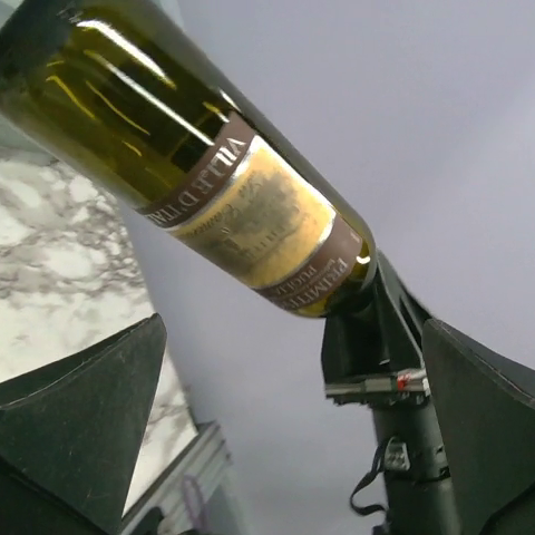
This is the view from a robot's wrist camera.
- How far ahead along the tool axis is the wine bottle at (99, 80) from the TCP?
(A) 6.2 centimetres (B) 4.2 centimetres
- (A) 6.2 centimetres
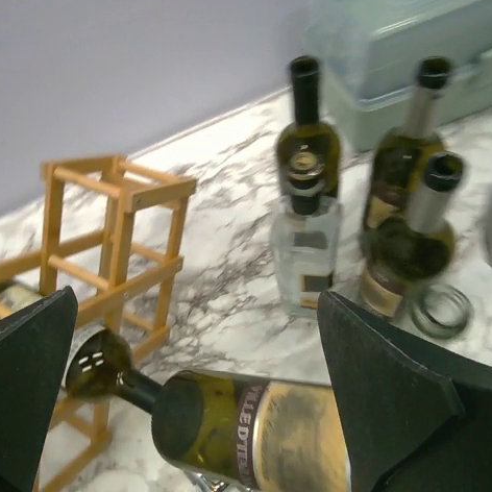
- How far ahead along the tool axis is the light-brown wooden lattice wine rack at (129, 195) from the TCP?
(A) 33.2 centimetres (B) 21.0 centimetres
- (B) 21.0 centimetres
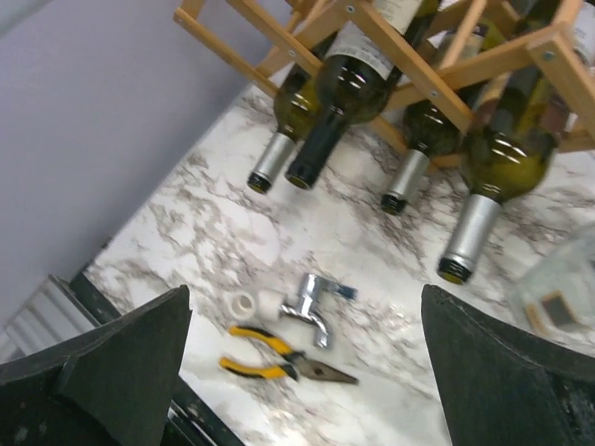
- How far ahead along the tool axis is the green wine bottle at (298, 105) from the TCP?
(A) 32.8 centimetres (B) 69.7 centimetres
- (A) 32.8 centimetres
